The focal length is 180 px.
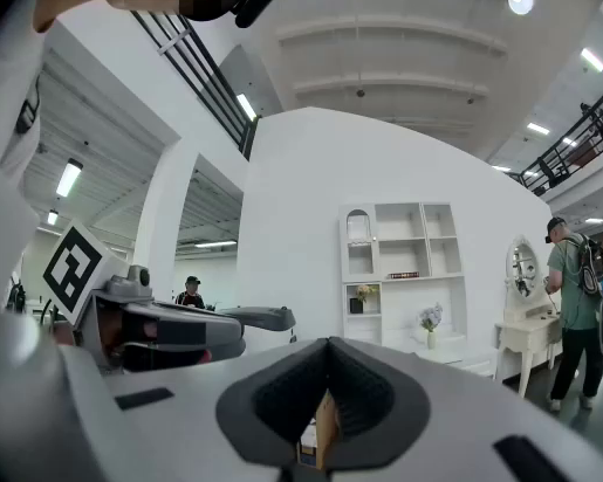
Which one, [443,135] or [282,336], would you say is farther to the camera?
[443,135]

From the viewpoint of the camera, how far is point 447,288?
48.98 inches

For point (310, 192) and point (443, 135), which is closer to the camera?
point (310, 192)

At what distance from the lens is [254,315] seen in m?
1.195

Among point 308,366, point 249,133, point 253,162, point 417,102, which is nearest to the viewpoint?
point 308,366

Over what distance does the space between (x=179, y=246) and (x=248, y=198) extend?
3.804 m

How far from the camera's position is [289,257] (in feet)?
5.713

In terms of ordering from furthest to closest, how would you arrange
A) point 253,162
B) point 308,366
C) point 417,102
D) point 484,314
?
point 417,102 > point 253,162 > point 484,314 > point 308,366

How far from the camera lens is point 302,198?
1883 millimetres

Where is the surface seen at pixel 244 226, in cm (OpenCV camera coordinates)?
(-65.5, -16.9, 201.0)

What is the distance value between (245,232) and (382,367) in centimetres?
204.1

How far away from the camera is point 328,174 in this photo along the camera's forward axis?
6.162ft

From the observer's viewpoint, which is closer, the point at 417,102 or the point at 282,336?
the point at 282,336

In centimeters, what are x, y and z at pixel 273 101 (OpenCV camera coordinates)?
(-82.0, -359.1, 397.3)

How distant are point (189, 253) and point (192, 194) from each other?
2.578 m

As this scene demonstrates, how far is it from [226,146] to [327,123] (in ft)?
4.254

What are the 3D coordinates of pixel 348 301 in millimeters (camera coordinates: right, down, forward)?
(357, 470, 1289)

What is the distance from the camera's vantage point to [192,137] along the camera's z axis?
54.52 inches

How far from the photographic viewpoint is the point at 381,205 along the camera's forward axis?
1391 millimetres

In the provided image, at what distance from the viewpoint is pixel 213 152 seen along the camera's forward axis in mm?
1664

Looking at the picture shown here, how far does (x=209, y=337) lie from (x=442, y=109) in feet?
20.707

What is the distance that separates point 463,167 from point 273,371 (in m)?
2.503

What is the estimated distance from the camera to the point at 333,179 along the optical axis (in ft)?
6.055
